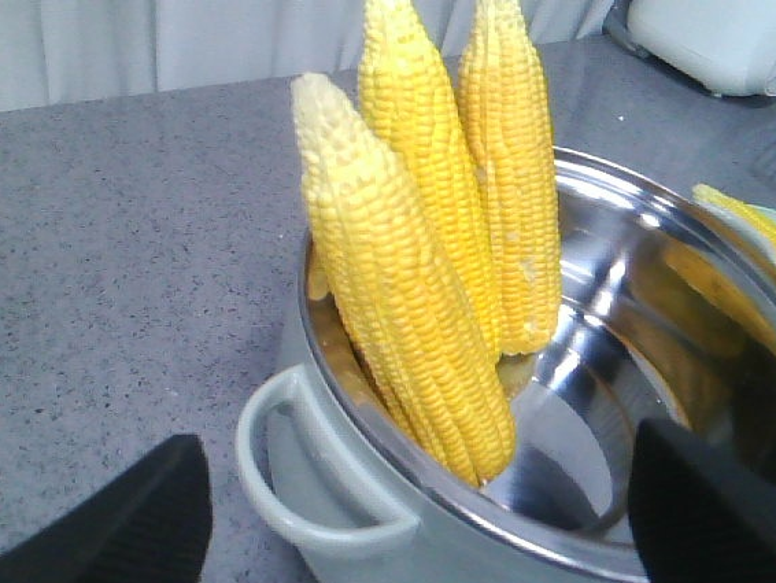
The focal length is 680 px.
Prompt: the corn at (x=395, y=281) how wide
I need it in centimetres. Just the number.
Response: 4.5

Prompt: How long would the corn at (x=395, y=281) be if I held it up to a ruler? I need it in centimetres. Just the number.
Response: 17.8

